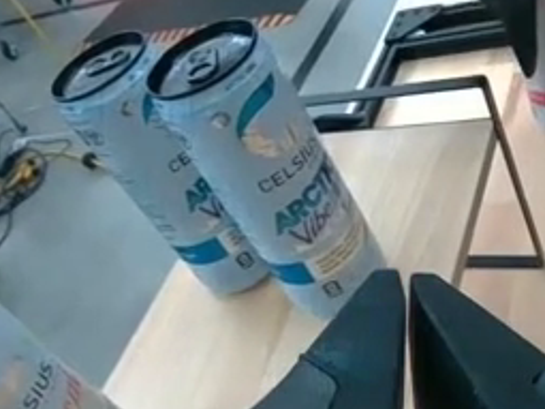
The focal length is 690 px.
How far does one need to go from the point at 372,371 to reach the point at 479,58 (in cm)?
70.3

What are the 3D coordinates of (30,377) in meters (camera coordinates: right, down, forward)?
(-0.094, 0.068, 0.287)

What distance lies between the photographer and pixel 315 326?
1.235 ft

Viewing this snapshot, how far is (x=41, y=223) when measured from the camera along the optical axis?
8.630 feet

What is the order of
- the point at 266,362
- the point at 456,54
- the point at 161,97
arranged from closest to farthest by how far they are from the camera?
the point at 161,97, the point at 266,362, the point at 456,54

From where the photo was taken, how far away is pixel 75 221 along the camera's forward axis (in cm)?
253.6

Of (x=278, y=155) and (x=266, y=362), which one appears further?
(x=266, y=362)

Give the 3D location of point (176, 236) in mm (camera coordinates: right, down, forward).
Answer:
(-51, 17, 388)

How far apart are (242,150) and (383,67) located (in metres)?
0.509

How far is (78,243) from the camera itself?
7.968 ft

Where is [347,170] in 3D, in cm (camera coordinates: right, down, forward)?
(5.1, -2.3, 45.6)

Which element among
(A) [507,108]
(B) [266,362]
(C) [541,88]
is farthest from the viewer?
(A) [507,108]

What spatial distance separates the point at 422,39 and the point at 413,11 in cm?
6.6

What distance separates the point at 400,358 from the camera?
2.99 inches

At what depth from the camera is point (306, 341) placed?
37.3 cm

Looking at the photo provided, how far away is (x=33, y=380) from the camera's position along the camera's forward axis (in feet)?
0.943

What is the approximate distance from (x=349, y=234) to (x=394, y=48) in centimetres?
48.3

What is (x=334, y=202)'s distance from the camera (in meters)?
0.333

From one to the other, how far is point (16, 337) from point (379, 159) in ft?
0.820

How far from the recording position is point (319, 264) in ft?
1.117

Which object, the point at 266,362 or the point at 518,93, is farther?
the point at 518,93

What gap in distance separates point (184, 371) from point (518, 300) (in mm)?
252
